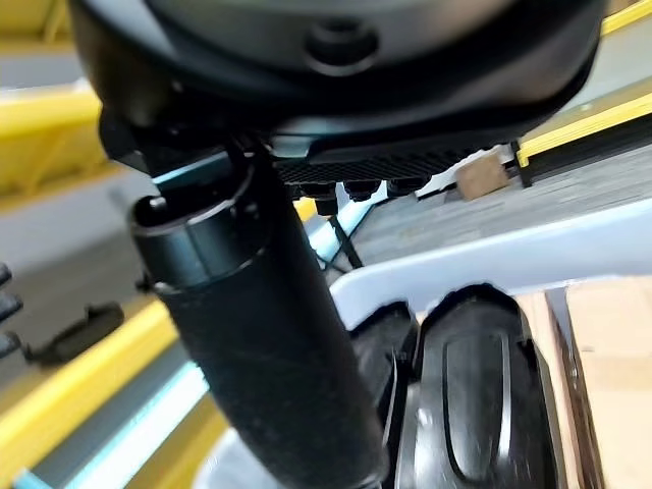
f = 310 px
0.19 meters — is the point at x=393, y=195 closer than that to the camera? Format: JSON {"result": true}
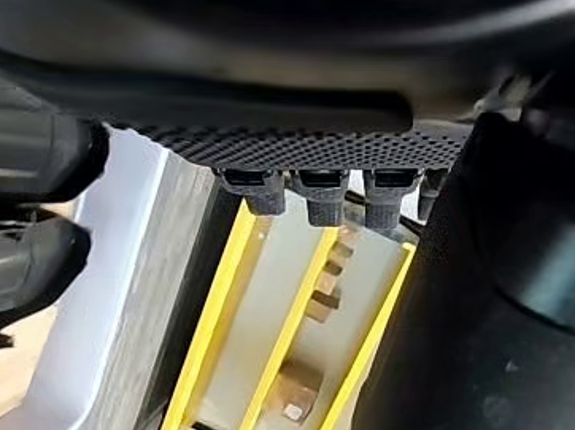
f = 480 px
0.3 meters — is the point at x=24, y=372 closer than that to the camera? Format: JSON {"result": false}
